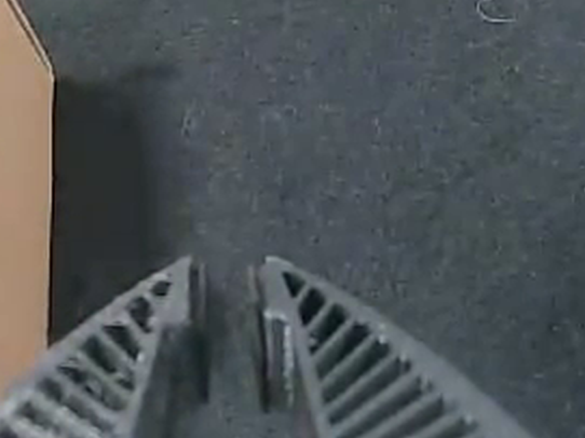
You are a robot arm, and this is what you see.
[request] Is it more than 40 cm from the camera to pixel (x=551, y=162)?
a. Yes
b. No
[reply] b. No
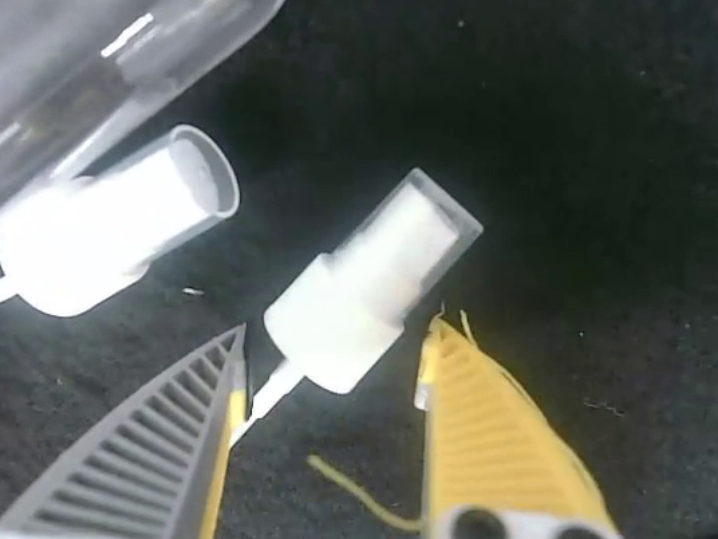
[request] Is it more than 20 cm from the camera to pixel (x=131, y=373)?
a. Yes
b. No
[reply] b. No
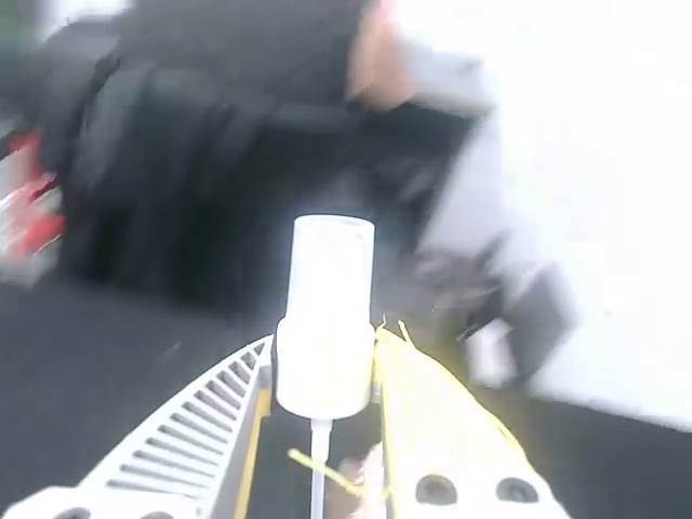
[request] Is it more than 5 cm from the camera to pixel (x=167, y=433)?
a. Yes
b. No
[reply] a. Yes
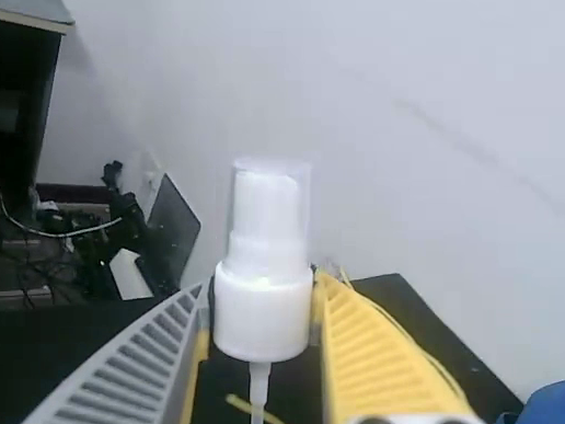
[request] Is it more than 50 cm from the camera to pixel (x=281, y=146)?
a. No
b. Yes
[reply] b. Yes
